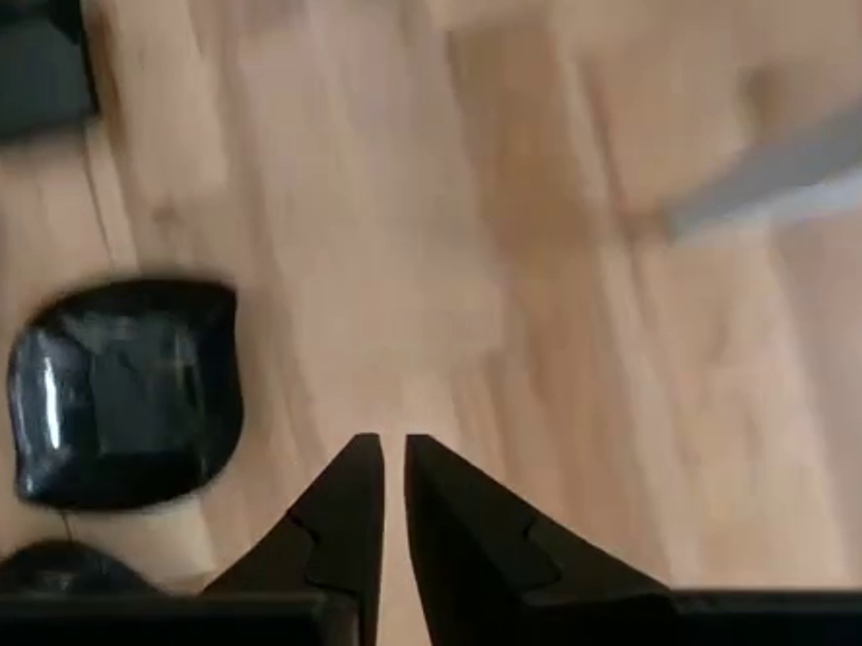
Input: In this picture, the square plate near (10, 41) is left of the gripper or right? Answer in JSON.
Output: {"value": "left"}
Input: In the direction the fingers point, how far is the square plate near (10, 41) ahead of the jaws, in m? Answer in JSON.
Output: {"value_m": 0.179}
